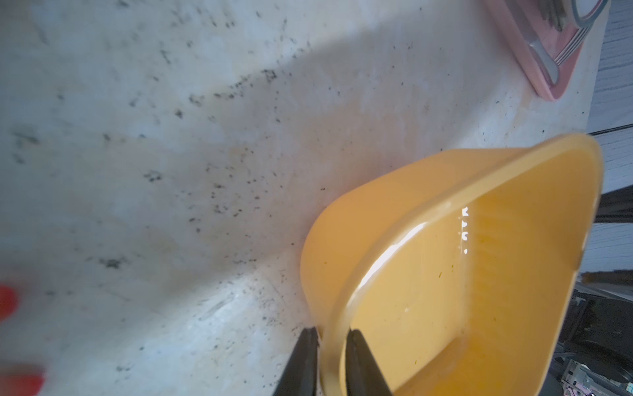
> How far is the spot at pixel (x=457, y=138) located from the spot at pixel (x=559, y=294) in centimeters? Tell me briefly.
Roughly 13.4 cm.
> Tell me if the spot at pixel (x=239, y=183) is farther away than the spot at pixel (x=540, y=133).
No
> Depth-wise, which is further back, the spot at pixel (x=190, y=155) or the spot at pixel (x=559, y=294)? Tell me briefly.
The spot at pixel (x=559, y=294) is deeper.
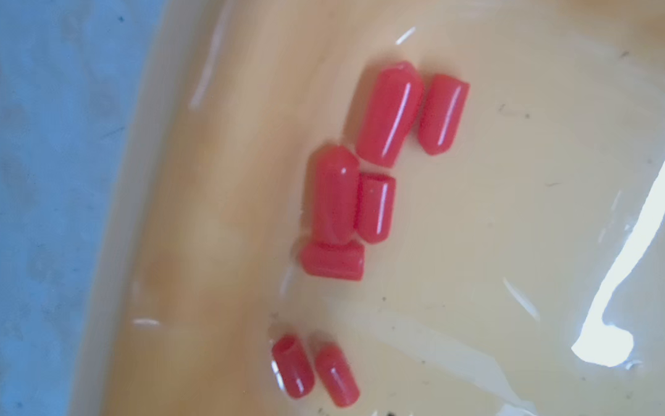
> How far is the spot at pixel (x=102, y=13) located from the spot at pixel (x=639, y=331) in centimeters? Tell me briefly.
Roughly 16.6 cm.
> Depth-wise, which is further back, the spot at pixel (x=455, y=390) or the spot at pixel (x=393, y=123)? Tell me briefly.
The spot at pixel (x=455, y=390) is deeper.
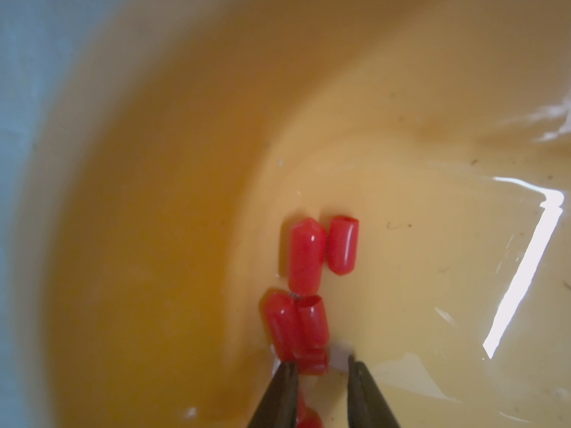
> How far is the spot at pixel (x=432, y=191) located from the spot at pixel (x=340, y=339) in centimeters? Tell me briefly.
Roughly 5.9 cm.
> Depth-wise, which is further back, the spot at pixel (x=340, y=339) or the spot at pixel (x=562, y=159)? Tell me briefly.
The spot at pixel (x=340, y=339) is deeper.
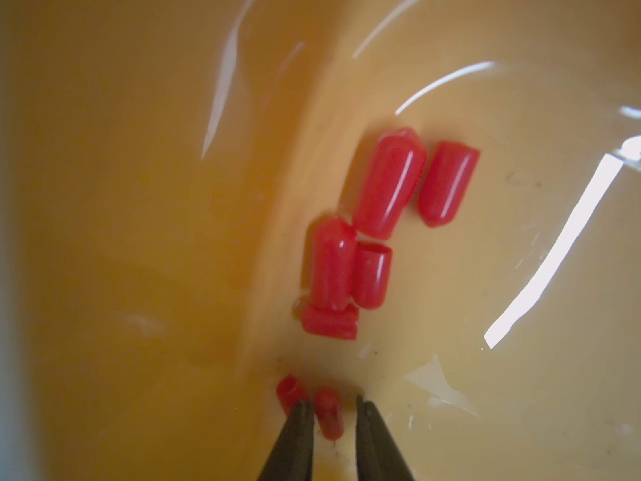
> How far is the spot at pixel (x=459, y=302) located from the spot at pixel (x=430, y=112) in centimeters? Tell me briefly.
Roughly 4.9 cm.
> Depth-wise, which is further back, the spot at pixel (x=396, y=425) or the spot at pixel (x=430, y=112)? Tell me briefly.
The spot at pixel (x=396, y=425) is deeper.
